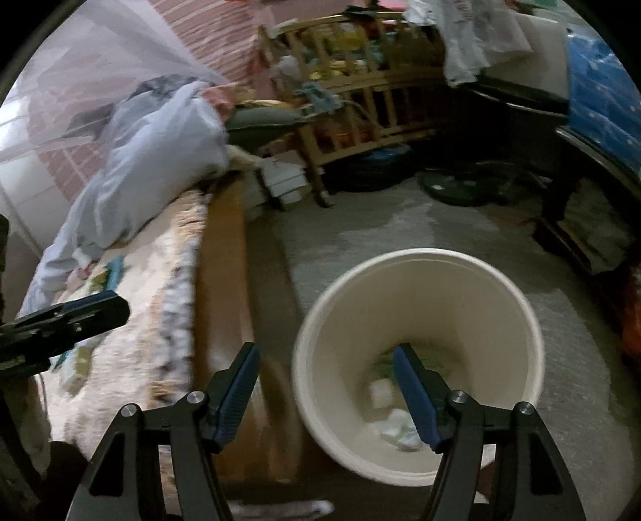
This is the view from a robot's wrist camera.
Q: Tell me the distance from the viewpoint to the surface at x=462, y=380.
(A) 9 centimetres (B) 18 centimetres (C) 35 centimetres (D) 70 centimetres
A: (C)
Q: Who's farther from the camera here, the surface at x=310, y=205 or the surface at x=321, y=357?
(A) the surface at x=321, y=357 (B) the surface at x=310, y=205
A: (B)
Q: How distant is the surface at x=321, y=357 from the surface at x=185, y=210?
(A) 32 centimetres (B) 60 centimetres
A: (A)
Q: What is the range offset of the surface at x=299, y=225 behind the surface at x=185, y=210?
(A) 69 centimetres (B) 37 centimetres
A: (A)
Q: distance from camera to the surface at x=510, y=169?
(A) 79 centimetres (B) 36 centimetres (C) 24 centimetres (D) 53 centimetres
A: (A)
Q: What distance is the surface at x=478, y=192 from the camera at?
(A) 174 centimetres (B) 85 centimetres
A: (B)
